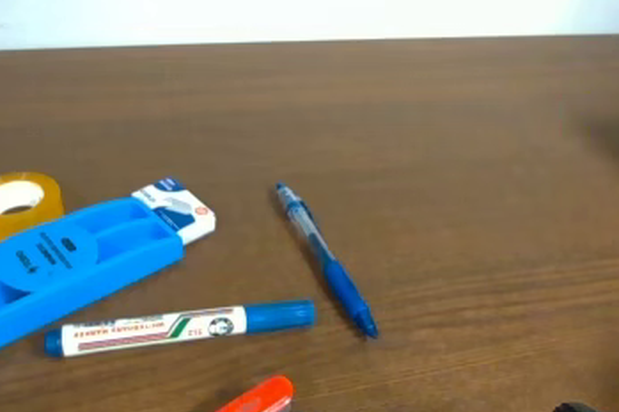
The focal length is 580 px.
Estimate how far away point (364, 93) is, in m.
0.555
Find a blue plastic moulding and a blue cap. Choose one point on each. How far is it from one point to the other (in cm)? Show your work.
Blue plastic moulding: pixel (0, 292), depth ~ 29.1 cm
Blue cap: pixel (274, 316), depth ~ 31.0 cm
Gap in the image plane ~ 13.9 cm
Depth gap = 31.0 - 29.1 = 1.9 cm
Distance = sqrt(gap in the image plane**2 + depth gap**2) = sqrt(13.9**2 + 1.9**2) = 14.0 cm
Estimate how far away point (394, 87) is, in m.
0.572
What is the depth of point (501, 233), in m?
0.405
